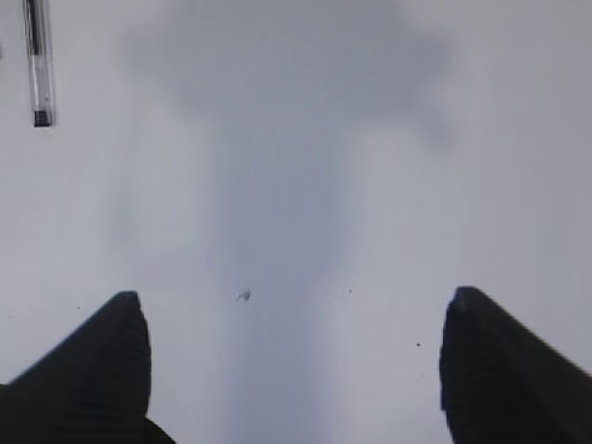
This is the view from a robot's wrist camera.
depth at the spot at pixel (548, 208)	313mm
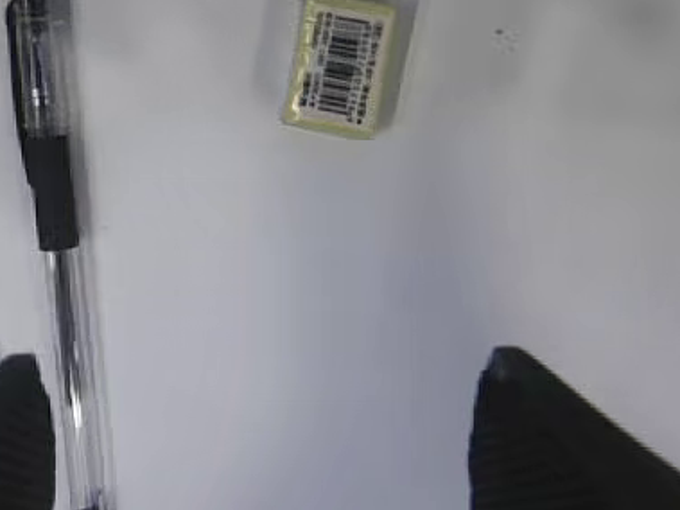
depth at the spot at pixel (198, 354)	234mm
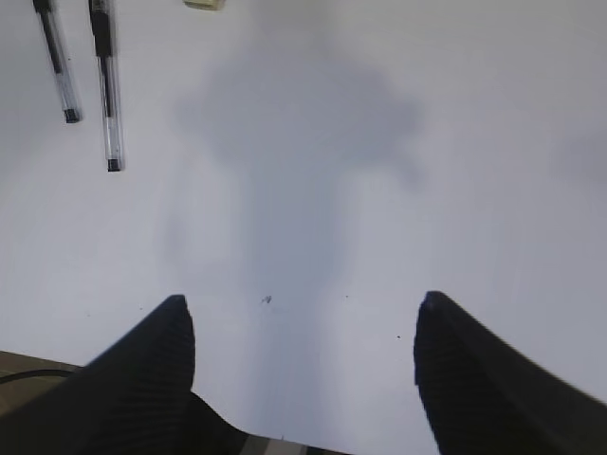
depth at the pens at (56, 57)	341mm
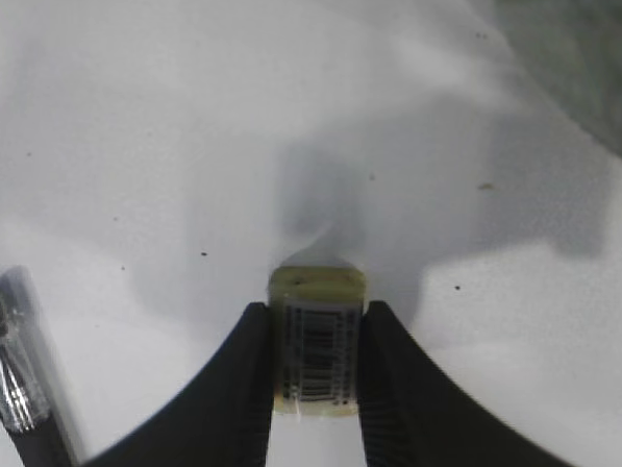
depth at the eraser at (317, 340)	111mm
